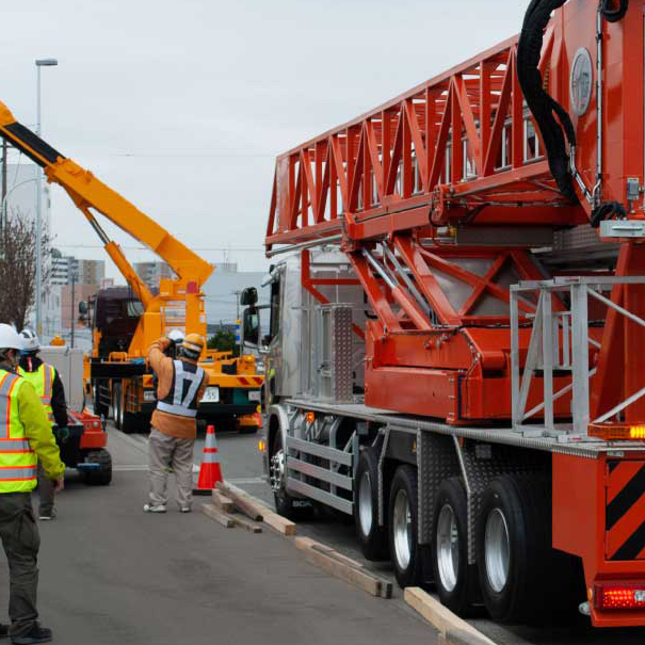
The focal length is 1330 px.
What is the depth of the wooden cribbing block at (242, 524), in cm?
1382.8
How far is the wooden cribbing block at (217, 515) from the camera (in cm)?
1452.3
